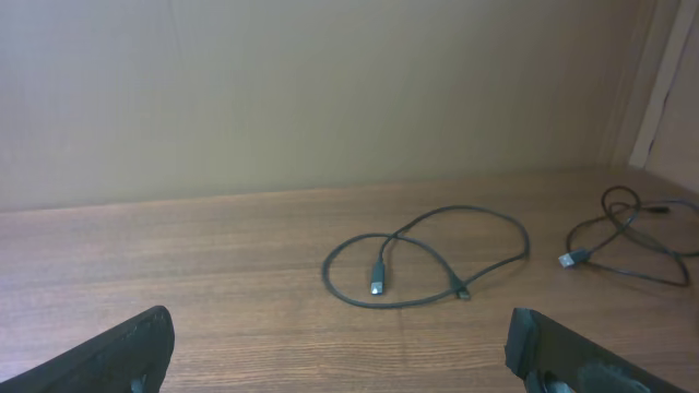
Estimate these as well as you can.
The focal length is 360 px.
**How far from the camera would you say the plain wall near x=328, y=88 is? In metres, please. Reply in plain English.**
Close to 0.57 m.

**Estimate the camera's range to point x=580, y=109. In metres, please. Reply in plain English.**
It's about 0.60 m away.

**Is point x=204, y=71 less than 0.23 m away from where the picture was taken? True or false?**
false

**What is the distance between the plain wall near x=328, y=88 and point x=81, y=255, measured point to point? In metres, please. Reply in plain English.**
Around 0.43 m.

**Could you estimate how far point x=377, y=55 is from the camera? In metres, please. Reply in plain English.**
Roughly 0.55 m from the viewpoint.

